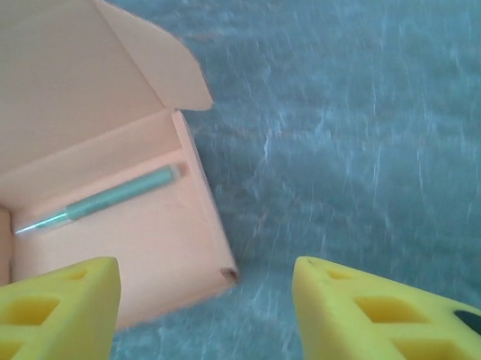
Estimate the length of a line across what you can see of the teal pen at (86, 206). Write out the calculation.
Real size: about 12.6 cm
Edges: (17, 234), (178, 170)
Size in pixels = sqrt((178 - 17)^2 + (234 - 170)^2) = 173 px
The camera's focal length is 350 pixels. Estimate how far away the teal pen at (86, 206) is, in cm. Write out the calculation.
Depth = focal length * real size / size in pixels = 350 * 12.6 / 173 = 25.5 cm
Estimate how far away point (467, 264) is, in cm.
17.9
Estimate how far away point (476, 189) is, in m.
0.20
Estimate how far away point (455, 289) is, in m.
0.17
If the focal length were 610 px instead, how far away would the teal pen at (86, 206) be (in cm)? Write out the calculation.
Depth = focal length * real size / size in pixels = 610 * 12.6 / 173 = 44.4 cm
